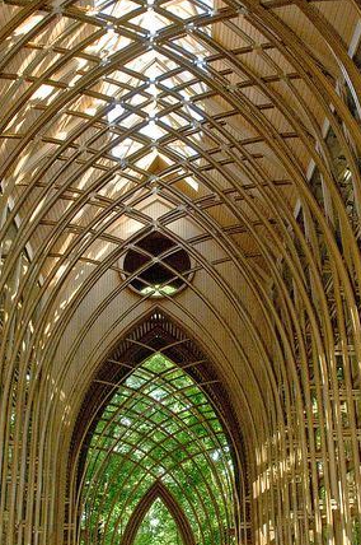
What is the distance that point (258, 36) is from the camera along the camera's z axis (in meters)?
18.9

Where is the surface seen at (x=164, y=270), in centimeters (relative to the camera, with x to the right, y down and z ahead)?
(-64, -7, 3101)

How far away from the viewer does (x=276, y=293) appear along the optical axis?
26285mm

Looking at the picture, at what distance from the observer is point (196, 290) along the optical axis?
92.9 ft

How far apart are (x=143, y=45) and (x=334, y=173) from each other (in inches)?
217

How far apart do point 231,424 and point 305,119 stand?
1627cm

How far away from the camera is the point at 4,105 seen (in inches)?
663

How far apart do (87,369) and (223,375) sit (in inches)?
206

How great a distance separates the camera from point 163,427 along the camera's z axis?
35.7m

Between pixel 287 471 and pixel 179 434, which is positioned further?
pixel 179 434

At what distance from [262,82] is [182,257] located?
14215 millimetres

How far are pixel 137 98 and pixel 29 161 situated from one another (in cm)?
429

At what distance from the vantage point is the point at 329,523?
17.1 metres

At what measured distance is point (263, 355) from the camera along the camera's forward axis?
24230 millimetres

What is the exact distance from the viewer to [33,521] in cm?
2351

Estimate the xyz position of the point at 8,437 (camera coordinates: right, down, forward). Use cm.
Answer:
(-475, 454, 2084)

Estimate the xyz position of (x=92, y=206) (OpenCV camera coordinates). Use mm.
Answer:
(-3104, -2290, 27064)

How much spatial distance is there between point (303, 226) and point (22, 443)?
34.0ft

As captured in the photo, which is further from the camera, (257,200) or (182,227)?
(182,227)

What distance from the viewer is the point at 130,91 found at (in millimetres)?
20641

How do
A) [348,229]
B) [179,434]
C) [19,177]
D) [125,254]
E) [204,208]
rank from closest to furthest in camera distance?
[348,229] < [19,177] < [204,208] < [125,254] < [179,434]

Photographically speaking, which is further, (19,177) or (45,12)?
(19,177)

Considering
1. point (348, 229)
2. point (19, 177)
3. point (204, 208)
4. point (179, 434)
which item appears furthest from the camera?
point (179, 434)
